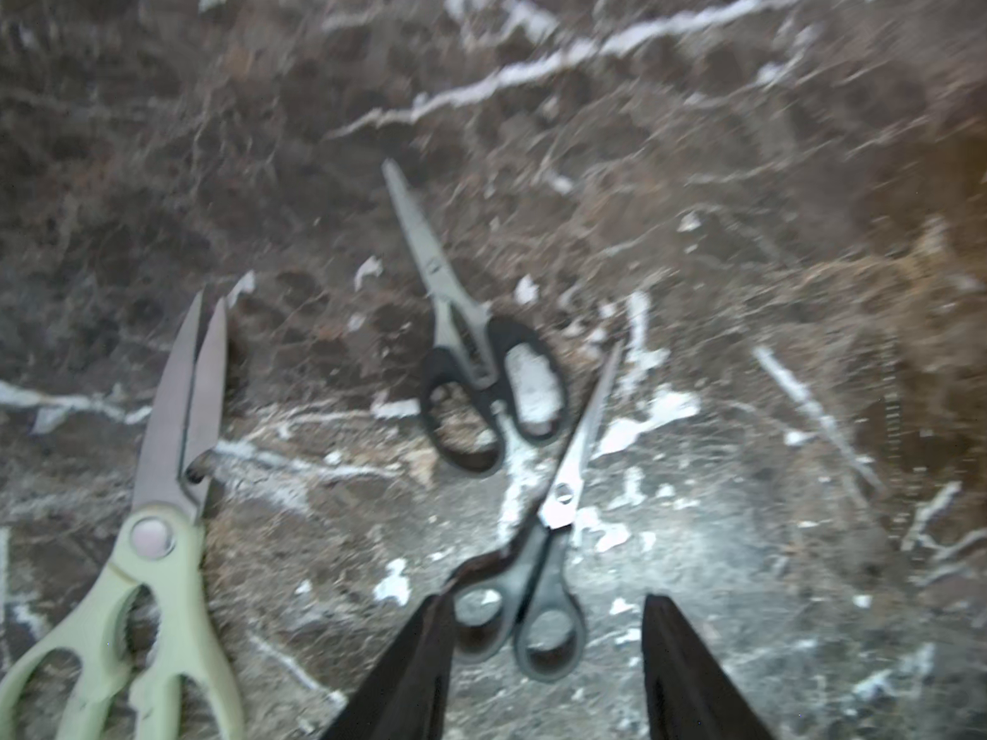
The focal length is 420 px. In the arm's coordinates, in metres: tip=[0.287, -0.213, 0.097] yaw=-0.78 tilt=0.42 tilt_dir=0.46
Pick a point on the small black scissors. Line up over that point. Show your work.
Small black scissors: pixel (454, 364)
Where the gripper would land: (519, 491)
Gap right in the picture ≈ -0.025 m
Gap up in the picture ≈ 0.050 m
Picture right, in the arm's axes = (cos(yaw), sin(yaw)) = (cos(-0.78), sin(-0.78)) = (0.711, -0.703)
Picture up, in the arm's axes = (-sin(yaw), cos(yaw)) = (0.703, 0.711)
Move = gap right × picture right + gap up × picture up = -0.025 × (0.711, -0.703) + 0.050 × (0.703, 0.711) = (0.017, 0.053) m
Goal = tip + move = (0.287, -0.213) + (0.017, 0.053) = (0.304, -0.160) m
Length of the move = √(0.017² + 0.053²) = 0.056 m
Already lined up (within 0.02 m)? 0.056 ≥ 0.02, so no
